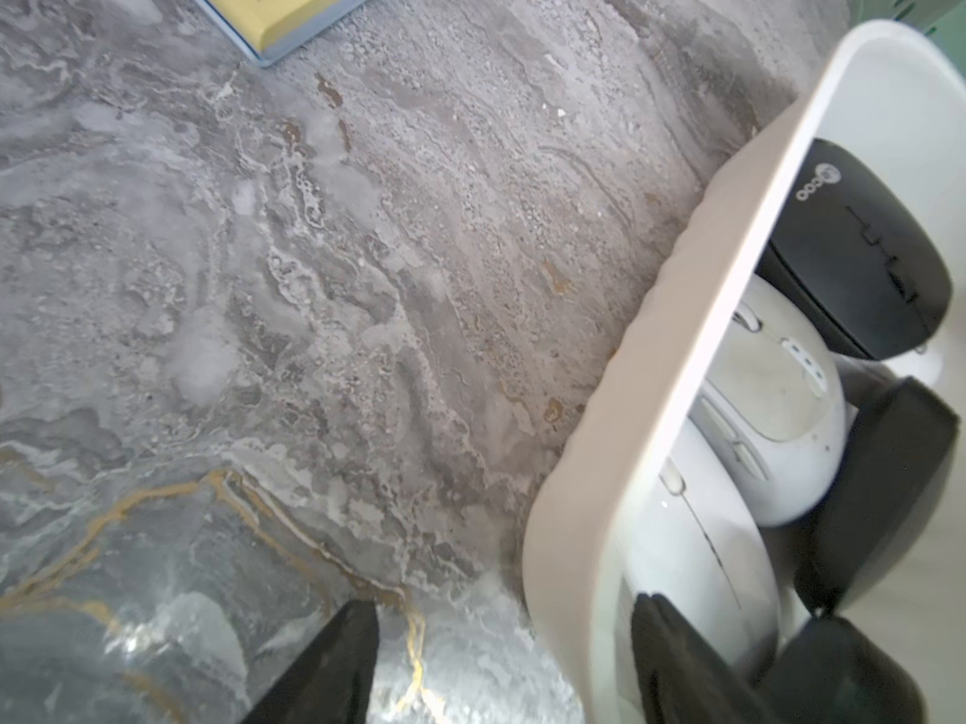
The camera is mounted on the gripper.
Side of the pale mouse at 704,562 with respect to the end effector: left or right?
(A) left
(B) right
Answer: B
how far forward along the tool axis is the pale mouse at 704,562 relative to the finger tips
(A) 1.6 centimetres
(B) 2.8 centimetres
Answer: B
